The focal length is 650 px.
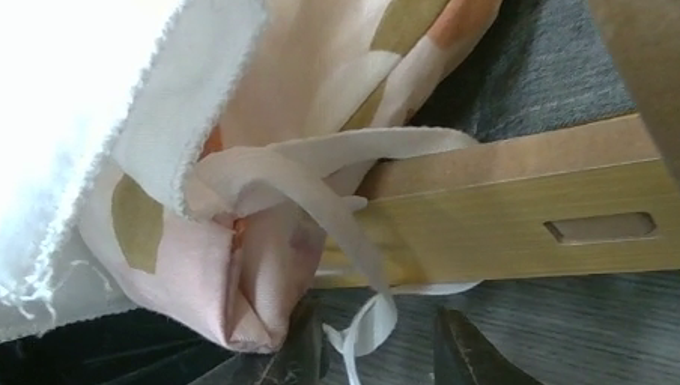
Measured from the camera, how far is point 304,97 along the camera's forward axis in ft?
0.423

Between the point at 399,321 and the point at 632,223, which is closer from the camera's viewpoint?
the point at 632,223

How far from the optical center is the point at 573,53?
0.481 feet

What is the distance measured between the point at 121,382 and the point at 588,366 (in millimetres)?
135

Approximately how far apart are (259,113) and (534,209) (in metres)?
0.057

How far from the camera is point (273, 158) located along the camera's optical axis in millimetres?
114

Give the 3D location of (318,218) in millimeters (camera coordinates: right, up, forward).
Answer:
(-4, -5, 125)

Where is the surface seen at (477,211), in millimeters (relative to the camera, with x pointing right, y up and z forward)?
(29, -4, 135)

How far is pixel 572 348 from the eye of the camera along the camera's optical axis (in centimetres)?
19.8

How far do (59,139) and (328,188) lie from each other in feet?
0.186

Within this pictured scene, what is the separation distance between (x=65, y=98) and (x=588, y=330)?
6.67 inches

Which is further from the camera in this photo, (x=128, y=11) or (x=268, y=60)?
(x=268, y=60)

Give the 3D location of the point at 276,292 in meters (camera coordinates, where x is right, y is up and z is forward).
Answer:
(-0.011, -0.018, 0.114)

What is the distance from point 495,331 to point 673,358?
58 mm

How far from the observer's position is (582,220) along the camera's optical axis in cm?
13.0

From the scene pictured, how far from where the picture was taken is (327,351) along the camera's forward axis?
25.4 centimetres

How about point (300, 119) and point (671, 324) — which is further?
point (671, 324)

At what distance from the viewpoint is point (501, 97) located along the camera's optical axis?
0.160 m

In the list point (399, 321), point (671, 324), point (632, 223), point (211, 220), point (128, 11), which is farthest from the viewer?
point (399, 321)

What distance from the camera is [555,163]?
0.116 meters

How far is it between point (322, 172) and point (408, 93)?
0.028 m

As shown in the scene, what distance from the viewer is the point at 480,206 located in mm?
133

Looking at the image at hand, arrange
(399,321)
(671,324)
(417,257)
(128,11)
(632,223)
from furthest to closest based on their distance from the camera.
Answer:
1. (399,321)
2. (671,324)
3. (417,257)
4. (632,223)
5. (128,11)
